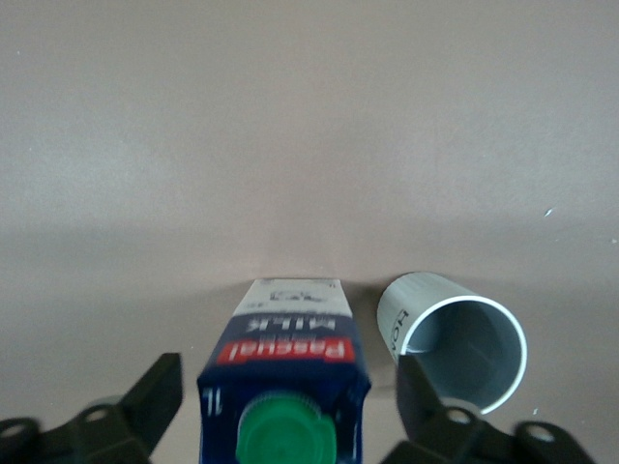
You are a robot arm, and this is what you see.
Which has the larger distance to the camera, the point at (x=527, y=429) or the point at (x=228, y=416)?

point at (x=228, y=416)

Which has the larger distance to the camera, the point at (x=268, y=329) or the point at (x=414, y=65)?

point at (x=414, y=65)

Which has the larger distance to the camera, the point at (x=129, y=275) or the point at (x=278, y=404)?

point at (x=129, y=275)

How far off is the point at (x=481, y=142) from whoever took this picture? Report lengths in mm. A rough figure will do. Digits only.

317

